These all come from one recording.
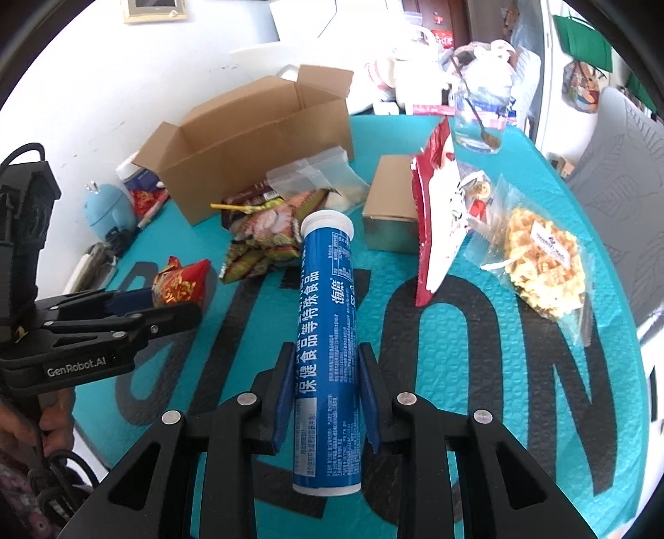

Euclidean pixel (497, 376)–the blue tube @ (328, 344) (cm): 11.3
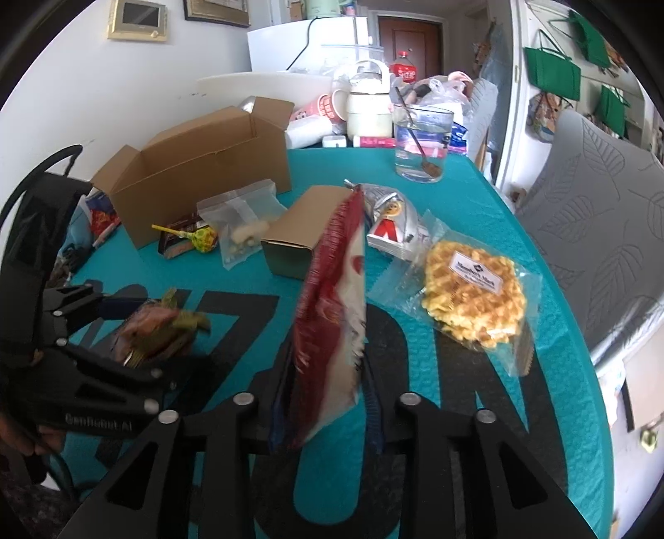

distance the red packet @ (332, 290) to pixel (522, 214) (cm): 55.4
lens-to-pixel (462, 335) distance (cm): 15.2
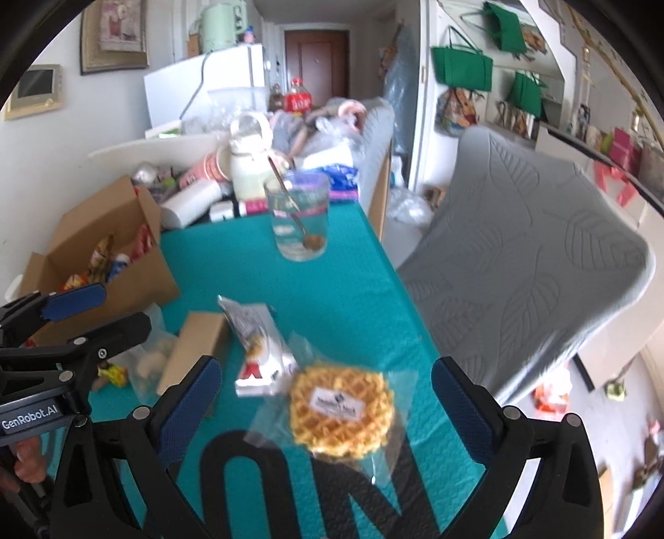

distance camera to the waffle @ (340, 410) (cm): 18.2
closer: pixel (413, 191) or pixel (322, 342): pixel (322, 342)
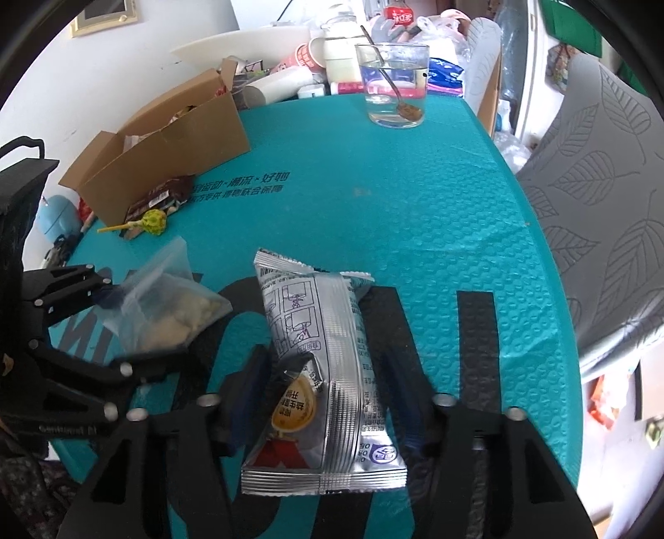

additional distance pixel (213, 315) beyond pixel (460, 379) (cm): 4.0
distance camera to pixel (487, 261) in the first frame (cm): 14.3
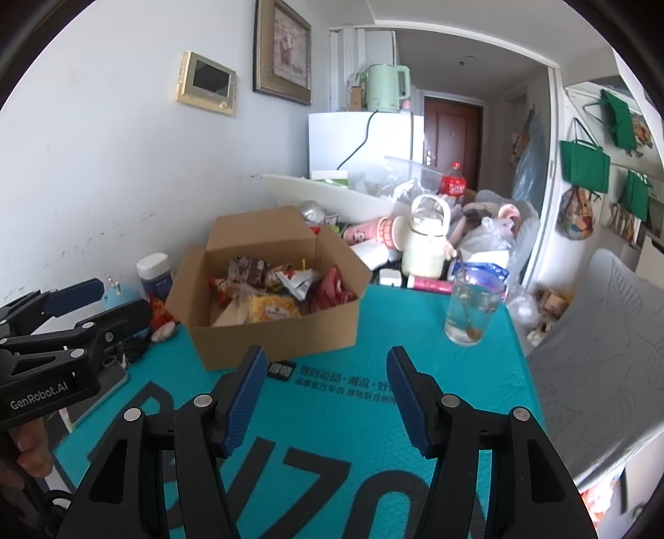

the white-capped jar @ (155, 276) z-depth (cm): 43.8
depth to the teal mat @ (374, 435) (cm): 25.2
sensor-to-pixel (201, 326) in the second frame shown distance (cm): 13.9
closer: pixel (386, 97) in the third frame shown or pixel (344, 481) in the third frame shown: pixel (344, 481) in the third frame shown
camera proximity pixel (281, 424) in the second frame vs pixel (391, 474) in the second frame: pixel (281, 424) in the second frame
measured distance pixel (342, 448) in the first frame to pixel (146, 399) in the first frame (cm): 17.8
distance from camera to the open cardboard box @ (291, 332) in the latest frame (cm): 32.7
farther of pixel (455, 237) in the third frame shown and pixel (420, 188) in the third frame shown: pixel (420, 188) in the third frame shown
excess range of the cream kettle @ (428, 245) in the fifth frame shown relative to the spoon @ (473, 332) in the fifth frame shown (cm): 15.0
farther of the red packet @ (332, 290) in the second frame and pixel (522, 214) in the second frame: pixel (522, 214) in the second frame
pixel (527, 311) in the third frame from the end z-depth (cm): 29.3
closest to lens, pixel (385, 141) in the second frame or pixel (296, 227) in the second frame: pixel (296, 227) in the second frame
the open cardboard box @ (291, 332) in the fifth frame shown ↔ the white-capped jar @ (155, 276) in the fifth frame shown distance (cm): 33.1
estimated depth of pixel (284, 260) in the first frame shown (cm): 17.7
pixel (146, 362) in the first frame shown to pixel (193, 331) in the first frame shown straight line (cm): 5.9
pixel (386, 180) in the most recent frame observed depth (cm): 70.1
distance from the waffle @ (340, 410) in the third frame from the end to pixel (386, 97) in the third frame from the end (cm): 221.4
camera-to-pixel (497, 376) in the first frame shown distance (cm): 12.6
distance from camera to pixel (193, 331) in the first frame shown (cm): 19.3
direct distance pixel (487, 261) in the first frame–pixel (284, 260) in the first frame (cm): 13.9
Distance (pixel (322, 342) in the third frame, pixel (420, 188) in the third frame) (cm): 201.2
